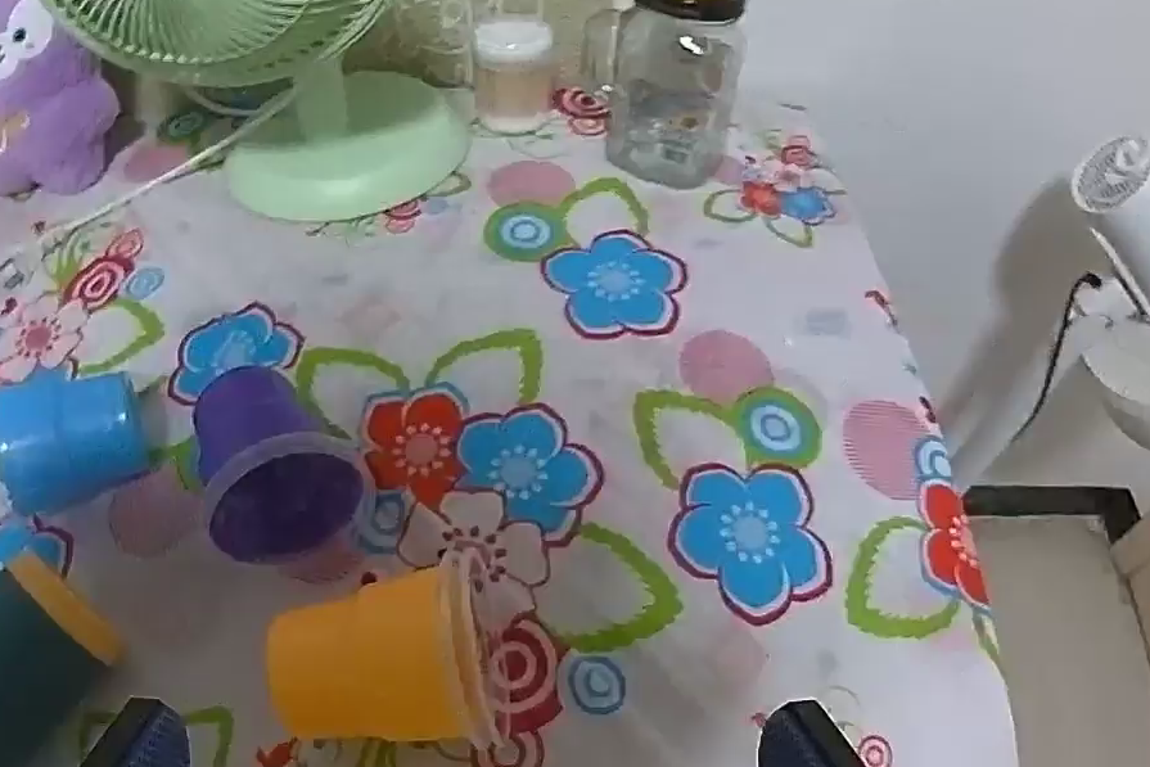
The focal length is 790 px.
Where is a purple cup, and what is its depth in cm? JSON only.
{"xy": [288, 488], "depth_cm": 34.6}
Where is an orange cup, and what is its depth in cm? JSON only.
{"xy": [388, 662], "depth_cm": 27.1}
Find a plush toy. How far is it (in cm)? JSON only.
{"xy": [39, 99], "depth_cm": 46.6}
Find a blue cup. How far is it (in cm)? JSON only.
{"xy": [61, 442], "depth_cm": 34.1}
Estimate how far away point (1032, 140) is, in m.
0.56
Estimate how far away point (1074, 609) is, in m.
1.06
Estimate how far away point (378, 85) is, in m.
0.53
